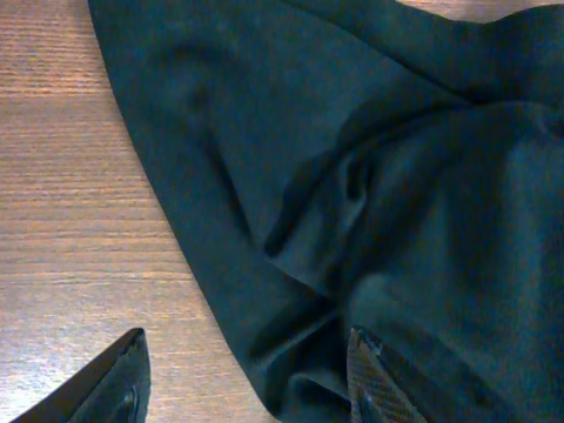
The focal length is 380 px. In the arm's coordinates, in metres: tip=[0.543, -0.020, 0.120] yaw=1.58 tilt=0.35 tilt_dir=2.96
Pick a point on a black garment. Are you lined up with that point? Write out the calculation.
Black garment: at (387, 181)
Where the gripper would land: (233, 247)
Error right in the image ≈ 0.086 m
Error up in the image ≈ 0.038 m
Image right, in the arm's axes = (cos(yaw), sin(yaw)) = (cos(1.58), sin(1.58)) = (-0.009, 1.000)
Image up, in the arm's axes = (-sin(yaw), cos(yaw)) = (-1.000, -0.009)
Move = error right × image right + error up × image up = 0.086 × (-0.009, 1.000) + 0.038 × (-1.000, -0.009) = (-0.039, 0.086) m
New position = tip + move = (0.543, -0.020) + (-0.039, 0.086) = (0.504, 0.066) m
Length of the move = √((-0.039)² + 0.086²) = 0.094 m
Lined up (within 0.02 m)? 0.094 ≥ 0.02, so no
